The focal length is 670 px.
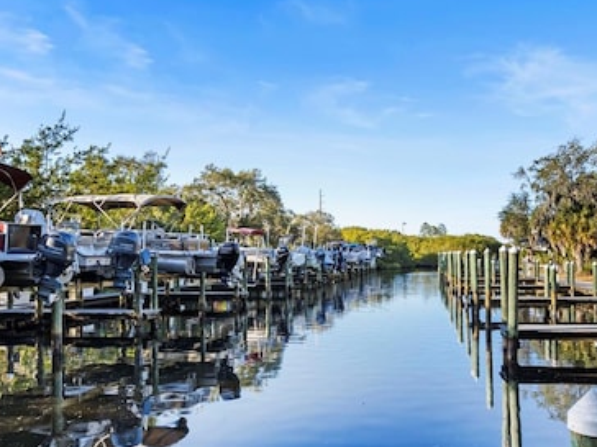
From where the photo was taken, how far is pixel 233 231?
114ft

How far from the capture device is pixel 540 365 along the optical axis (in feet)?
40.0

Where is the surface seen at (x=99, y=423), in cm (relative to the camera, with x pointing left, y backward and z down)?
(250, -867, 254)

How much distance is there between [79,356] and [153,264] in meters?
5.57

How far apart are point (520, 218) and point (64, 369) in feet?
132

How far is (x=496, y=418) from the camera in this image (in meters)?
8.40

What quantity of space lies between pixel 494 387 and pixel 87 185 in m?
24.9

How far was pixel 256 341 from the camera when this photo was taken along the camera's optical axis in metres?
17.3

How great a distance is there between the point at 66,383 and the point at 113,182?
25325 millimetres

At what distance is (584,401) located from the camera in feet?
9.30

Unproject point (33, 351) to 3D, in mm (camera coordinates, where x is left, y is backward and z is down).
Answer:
(5827, -15449, 2860)

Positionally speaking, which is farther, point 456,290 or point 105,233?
point 456,290

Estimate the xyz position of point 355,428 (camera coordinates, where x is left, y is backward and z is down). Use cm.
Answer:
(-70, -814, 253)

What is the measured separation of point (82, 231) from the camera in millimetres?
21121

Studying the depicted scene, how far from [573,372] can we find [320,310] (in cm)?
1609

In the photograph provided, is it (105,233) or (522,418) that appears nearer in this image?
(522,418)

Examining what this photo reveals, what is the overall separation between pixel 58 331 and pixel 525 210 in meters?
39.4

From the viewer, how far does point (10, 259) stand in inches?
547

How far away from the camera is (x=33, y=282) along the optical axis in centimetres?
1429

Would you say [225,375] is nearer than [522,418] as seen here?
No

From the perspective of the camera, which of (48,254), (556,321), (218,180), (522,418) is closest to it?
(522,418)

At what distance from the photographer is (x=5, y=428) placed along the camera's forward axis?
8.47 metres

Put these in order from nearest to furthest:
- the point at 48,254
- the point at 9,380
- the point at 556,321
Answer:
1. the point at 9,380
2. the point at 48,254
3. the point at 556,321
